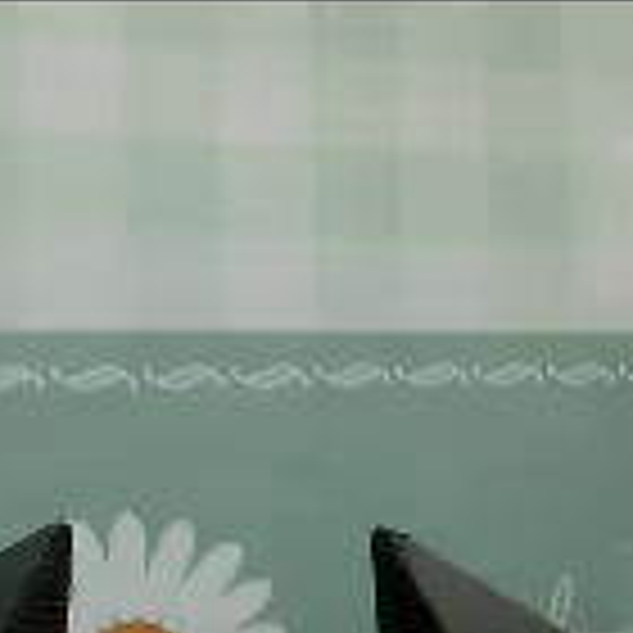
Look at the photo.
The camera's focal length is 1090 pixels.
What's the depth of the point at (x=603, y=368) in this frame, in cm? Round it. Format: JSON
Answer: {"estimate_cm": 48}
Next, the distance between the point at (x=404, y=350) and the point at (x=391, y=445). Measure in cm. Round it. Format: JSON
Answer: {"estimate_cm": 4}
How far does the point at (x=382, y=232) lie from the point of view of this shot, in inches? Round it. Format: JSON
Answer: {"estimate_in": 18}
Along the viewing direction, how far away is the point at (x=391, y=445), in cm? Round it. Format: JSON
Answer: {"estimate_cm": 44}
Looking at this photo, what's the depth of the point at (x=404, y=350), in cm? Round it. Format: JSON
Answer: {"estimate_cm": 45}
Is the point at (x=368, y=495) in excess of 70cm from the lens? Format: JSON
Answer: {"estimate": false}
